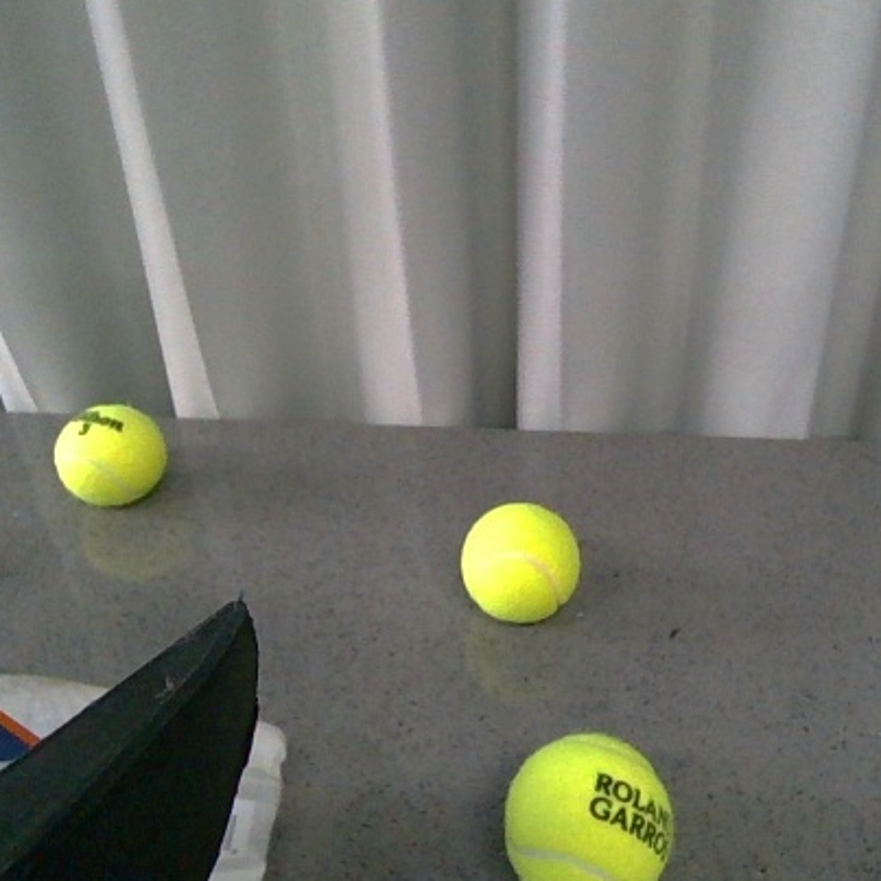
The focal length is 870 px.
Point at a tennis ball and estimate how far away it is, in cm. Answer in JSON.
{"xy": [589, 818], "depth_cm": 33.1}
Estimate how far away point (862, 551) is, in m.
0.574
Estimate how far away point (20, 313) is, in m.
0.669
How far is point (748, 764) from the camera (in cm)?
42.1
